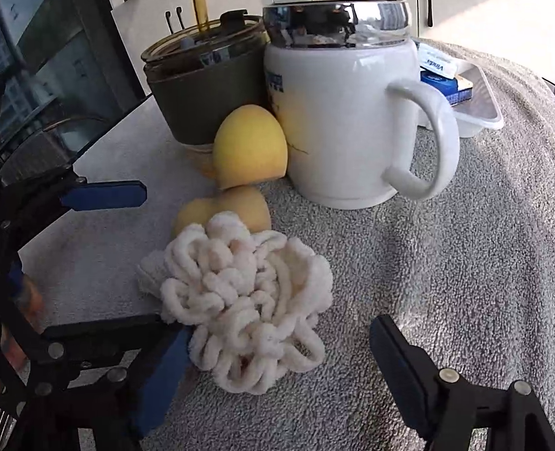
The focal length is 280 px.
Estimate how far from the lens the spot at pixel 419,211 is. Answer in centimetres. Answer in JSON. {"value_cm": 15.9}
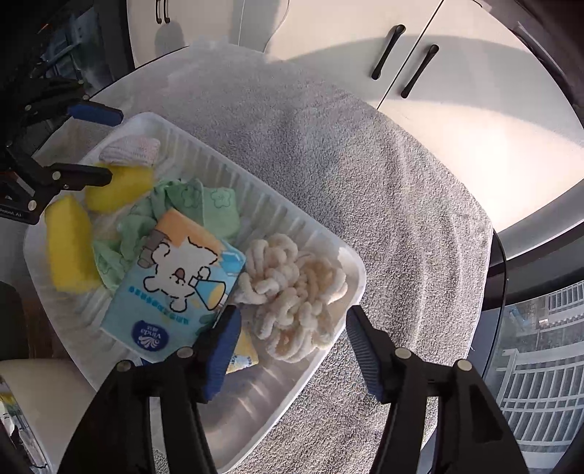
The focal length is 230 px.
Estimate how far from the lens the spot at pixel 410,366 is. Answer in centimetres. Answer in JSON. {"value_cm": 6.5}
